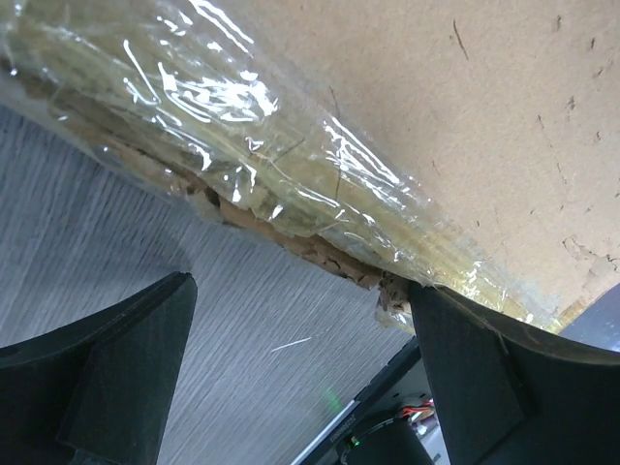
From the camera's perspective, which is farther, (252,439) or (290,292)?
(252,439)

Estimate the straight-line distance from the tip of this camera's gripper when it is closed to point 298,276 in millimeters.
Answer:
36

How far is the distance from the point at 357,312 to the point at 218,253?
102 millimetres

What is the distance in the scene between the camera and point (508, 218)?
0.126 meters

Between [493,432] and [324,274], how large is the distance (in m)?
0.115

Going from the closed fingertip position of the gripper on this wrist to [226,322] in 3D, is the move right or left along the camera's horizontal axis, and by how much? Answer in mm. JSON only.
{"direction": "left", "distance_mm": 38}

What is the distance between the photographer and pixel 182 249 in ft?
0.486

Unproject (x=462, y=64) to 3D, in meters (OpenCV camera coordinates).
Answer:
(0.033, -0.037, 0.081)

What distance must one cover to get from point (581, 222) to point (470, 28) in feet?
0.352

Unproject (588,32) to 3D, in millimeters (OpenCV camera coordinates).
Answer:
(67, -49, 91)

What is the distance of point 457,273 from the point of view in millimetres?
128

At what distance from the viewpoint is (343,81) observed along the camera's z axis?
72mm

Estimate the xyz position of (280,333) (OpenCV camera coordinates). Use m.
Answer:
(-0.017, 0.054, 0.206)

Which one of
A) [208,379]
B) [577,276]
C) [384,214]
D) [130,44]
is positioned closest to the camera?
[130,44]

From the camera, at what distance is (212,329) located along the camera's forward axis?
18.3 cm

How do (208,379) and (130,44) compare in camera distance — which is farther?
(208,379)

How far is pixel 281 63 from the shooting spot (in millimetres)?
63

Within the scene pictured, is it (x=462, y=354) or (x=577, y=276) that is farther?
(x=577, y=276)

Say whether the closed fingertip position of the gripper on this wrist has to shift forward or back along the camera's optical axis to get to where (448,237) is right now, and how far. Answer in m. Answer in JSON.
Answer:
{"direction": "back", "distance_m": 0.033}

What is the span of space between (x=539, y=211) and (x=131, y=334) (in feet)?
0.440

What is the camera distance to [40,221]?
120 mm

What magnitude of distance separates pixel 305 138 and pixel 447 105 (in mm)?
36

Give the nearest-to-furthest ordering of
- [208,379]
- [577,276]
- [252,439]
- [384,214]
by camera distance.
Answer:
[384,214] → [577,276] → [208,379] → [252,439]

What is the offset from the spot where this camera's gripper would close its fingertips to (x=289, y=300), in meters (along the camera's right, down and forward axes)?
(-0.008, 0.015, 0.043)

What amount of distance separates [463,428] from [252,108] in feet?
0.312

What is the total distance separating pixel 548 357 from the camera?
0.066m

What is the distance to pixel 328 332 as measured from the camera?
0.225 m
